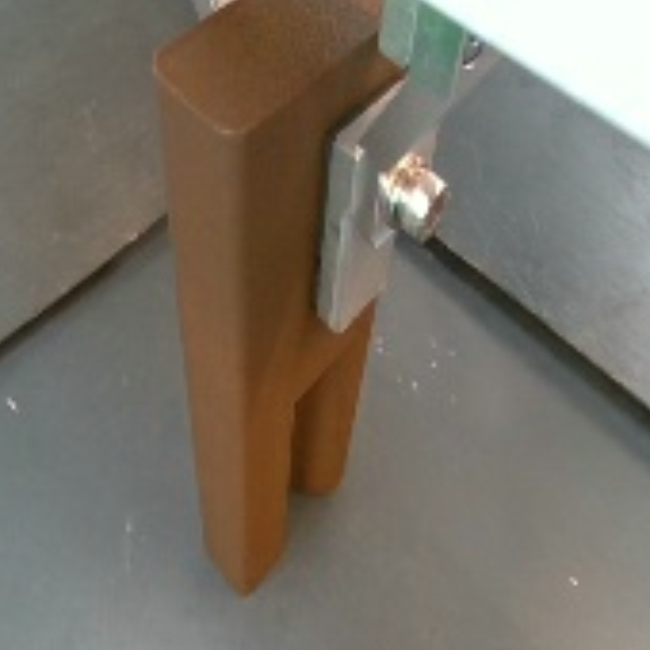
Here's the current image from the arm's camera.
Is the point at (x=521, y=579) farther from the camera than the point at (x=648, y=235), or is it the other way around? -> The point at (x=648, y=235)
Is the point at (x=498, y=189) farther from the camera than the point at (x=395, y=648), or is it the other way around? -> The point at (x=498, y=189)
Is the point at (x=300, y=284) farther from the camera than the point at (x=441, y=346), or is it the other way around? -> The point at (x=441, y=346)
